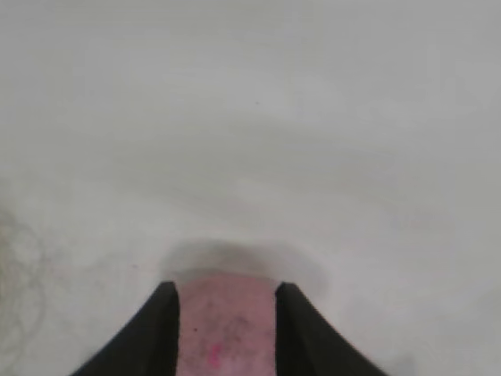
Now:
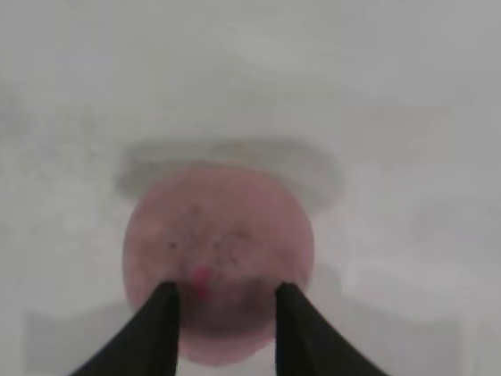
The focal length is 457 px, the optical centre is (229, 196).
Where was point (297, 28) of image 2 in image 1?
[278, 170]
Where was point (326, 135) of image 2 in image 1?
[304, 244]
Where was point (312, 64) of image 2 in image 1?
[290, 195]
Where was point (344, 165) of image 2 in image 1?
[318, 266]
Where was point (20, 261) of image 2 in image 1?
[80, 349]
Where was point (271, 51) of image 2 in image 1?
[260, 187]
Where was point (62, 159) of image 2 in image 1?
[113, 269]
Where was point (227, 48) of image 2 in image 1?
[230, 186]
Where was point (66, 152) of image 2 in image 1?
[116, 264]
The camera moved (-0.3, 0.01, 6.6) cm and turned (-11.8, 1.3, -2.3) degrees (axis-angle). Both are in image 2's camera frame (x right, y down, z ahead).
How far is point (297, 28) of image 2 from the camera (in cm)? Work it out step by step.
Same point in image 1: (278, 170)
Lens distortion: small
With the camera's turn undone = (278, 170) rotated by (11.8, -1.3, 2.3) degrees = (272, 75)
Disparity in y = 75 - 28 = 47 px
Pixels from centre = 75 - 196 = -121 px
Depth = (focal length * move down - pixels from centre * move ahead) / disparity = (457 * 0.01 - (-121) * 6.6) / 47 = (4.57 - (-798.6)) / 47 = 803.17 / 47 = 17.1 cm
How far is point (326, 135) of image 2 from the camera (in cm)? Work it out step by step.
Same point in image 1: (304, 244)
Lens distortion: small
With the camera's turn undone = (304, 244) rotated by (11.8, -1.3, 2.3) degrees = (293, 152)
Disparity in x = 293 - 326 = -33 px
Pixels from centre = 293 - 229 = 64 px
Depth = (focal length * move right - pixels from centre * move ahead) / disparity = (457 * (-0.3) - 64 * 6.6) / (-33) = (-137.1 - 422.4) / (-33) = -559.5 / (-33) = 17.0 cm
